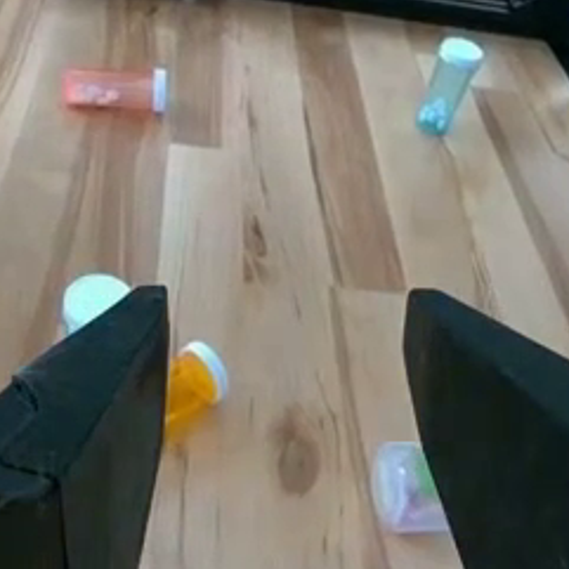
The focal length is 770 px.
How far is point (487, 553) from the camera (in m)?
0.082
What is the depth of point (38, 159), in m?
0.439
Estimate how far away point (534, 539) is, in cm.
7.2
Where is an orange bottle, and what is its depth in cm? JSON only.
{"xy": [197, 371], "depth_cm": 32.4}
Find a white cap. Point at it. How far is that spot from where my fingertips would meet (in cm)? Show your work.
Where the fingertips would meet: pixel (302, 326), depth ≈ 11.0 cm
White cap: pixel (93, 291), depth ≈ 29.6 cm
Forward = object depth - fingertip depth = 29.6 - 11.0 = 18.6 cm
Right of the fingertips ≈ -6.4 cm
Down from the fingertips ≈ 1.9 cm
Straight-line distance = √(forward² + right² + down²) = √(18.6² + (-6.4)² + 1.9²) = 19.8 cm
